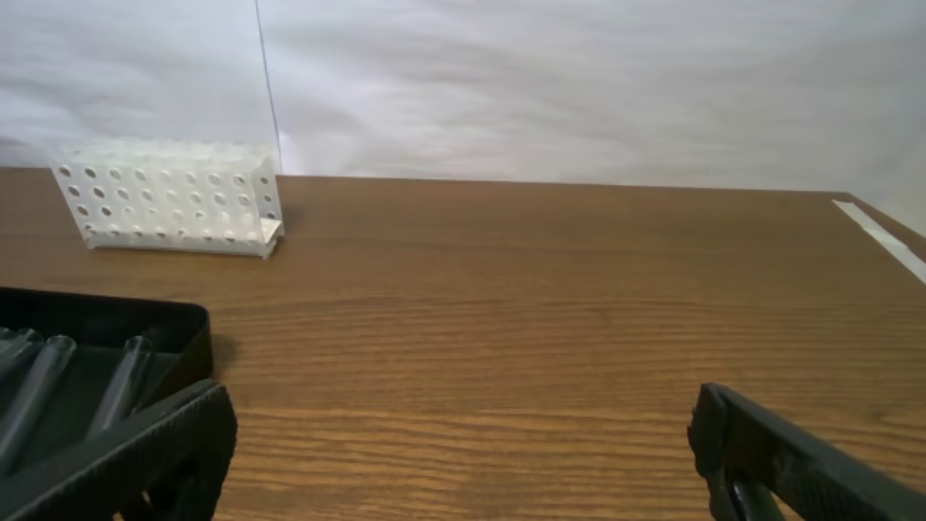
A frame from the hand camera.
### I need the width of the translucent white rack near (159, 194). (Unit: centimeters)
The physical width of the translucent white rack near (159, 194) comes out to 10.3cm.

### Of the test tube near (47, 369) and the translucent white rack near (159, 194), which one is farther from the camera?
Depth comparison of the translucent white rack near (159, 194) and the test tube near (47, 369): the farther is the translucent white rack.

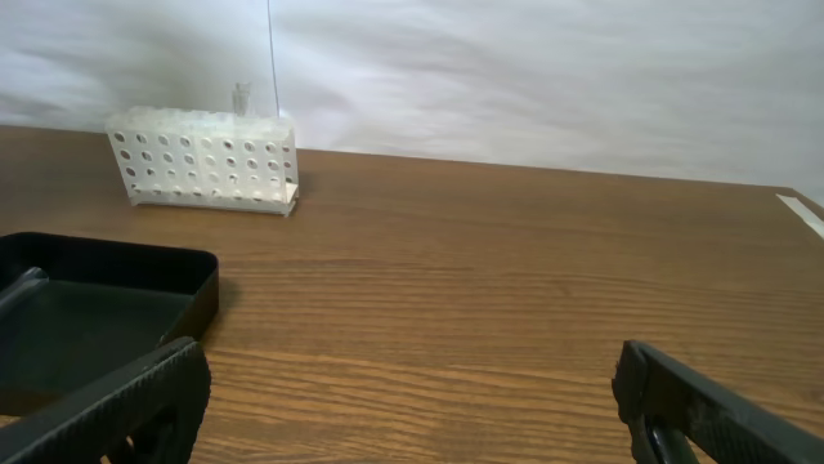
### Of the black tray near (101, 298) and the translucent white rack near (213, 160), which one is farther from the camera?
Depth comparison of the translucent white rack near (213, 160) and the black tray near (101, 298): the farther is the translucent white rack.

